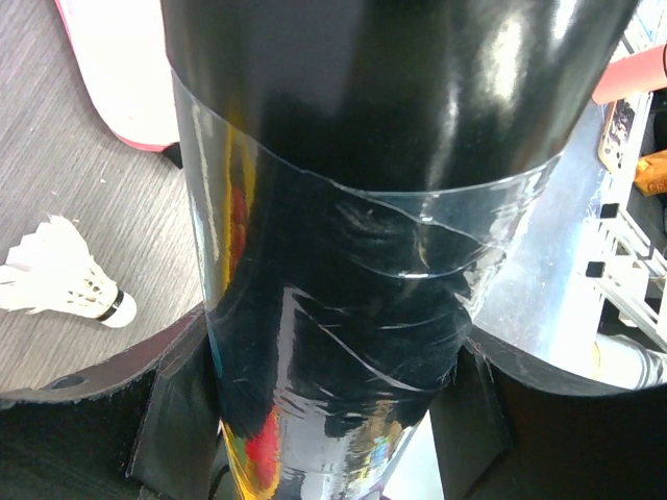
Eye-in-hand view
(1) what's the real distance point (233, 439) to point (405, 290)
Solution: Going straight from point (233, 439) to point (405, 290) covers 0.079 metres.
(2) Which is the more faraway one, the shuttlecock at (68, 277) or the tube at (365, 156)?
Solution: Of the pair the shuttlecock at (68, 277) and the tube at (365, 156), the one farther out is the shuttlecock.
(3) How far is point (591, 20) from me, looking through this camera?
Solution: Looking through the camera, point (591, 20) is about 0.046 metres away.
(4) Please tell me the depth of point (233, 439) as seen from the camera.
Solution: From the viewpoint of this photo, point (233, 439) is 0.116 metres away.
